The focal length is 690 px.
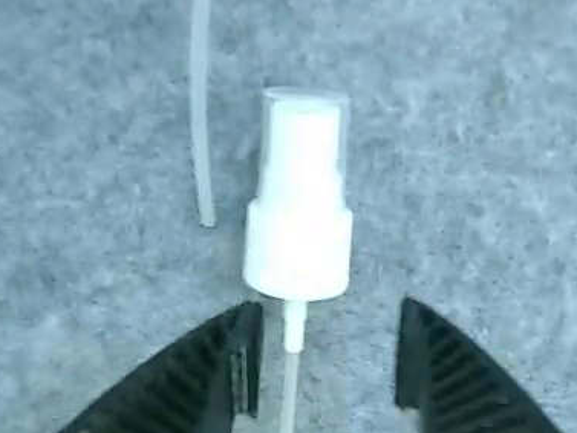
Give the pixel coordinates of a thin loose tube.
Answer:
(205, 26)

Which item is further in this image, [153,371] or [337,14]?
[337,14]

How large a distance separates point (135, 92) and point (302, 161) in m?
0.04

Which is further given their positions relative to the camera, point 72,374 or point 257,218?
point 72,374

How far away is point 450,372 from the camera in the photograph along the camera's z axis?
10.8 cm

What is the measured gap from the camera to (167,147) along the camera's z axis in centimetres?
15.6

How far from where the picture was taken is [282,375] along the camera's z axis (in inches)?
6.86

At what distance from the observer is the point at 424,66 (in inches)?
5.78

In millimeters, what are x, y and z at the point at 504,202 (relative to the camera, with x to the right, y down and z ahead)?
(49, -3, 156)

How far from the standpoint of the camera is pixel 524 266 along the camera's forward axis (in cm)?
16.1

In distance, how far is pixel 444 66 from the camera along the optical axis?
14.7 cm

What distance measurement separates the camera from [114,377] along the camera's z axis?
0.18 meters

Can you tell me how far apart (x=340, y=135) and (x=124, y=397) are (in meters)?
0.08

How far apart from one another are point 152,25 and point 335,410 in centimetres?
10.3

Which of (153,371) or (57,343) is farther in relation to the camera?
(57,343)

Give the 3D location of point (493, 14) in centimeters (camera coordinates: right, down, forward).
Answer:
(4.3, -4.3, 14.3)

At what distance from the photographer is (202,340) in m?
0.12

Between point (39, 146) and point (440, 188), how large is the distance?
0.09 meters
